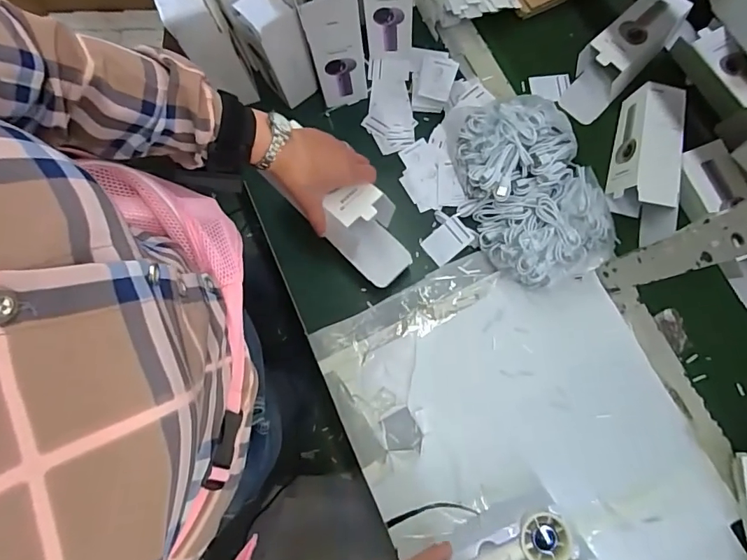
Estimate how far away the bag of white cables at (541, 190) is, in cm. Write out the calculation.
Edge pixels: (496, 99), (557, 281)
True span ≈ 27.3 cm
Apparent span = √((557 - 496)² + (281 - 99)²) = 192 px
Focal length ≈ 460 px
Depth = focal length · true span / apparent span = 460 · 27.3 / 192 = 65.4 cm
